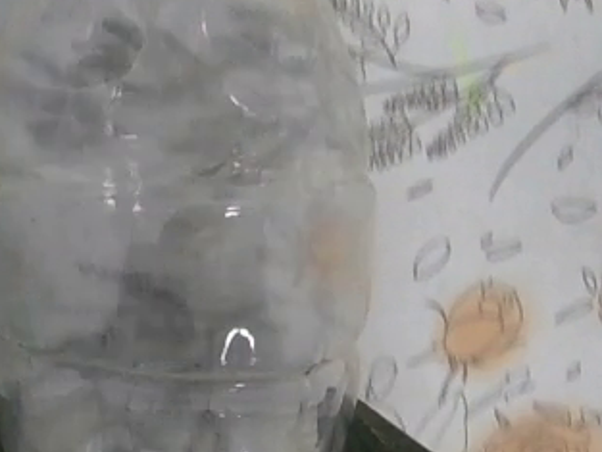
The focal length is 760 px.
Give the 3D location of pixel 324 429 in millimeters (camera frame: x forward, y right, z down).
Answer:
(116, 4, 31)

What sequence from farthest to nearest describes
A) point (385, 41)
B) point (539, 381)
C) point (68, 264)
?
point (539, 381), point (385, 41), point (68, 264)

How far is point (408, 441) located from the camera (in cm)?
11.6

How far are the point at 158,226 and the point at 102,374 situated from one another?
0.023m

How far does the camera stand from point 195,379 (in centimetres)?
10.5

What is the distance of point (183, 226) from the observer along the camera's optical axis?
10.2cm

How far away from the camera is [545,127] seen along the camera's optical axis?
6.56 inches

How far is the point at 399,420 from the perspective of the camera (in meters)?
0.178

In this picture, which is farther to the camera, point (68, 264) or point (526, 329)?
point (526, 329)

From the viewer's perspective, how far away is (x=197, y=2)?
0.105 metres

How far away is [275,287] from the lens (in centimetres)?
10.8

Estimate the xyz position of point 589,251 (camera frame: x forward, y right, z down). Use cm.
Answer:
(17.4, 6.1, 0.6)

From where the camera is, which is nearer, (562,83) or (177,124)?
(177,124)

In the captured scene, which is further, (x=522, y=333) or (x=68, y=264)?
(x=522, y=333)

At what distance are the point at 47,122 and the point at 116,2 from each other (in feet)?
0.061

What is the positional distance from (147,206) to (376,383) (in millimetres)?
91

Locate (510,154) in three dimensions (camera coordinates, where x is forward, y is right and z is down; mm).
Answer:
(167, 42, -14)

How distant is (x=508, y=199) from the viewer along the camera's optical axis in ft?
0.554

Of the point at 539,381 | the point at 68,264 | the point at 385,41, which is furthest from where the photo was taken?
the point at 539,381

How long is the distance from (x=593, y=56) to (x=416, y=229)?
1.87 inches

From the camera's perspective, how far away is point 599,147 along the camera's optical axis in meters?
0.169
